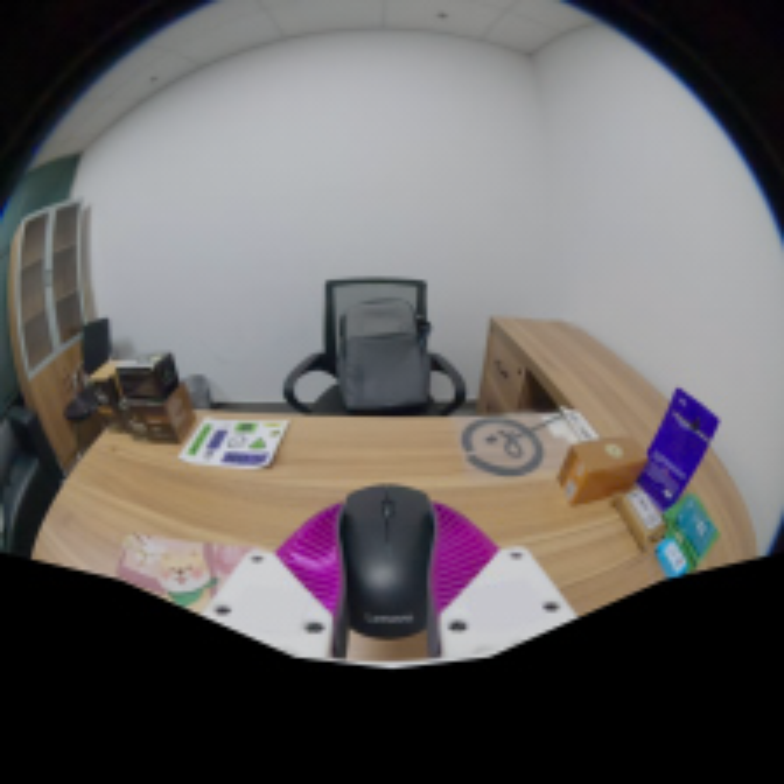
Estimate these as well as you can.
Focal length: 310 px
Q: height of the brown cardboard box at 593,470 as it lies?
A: 7.7 centimeters
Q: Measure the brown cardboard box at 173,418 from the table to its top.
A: 9.9 centimeters
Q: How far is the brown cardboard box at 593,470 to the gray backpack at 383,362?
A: 83.4 centimeters
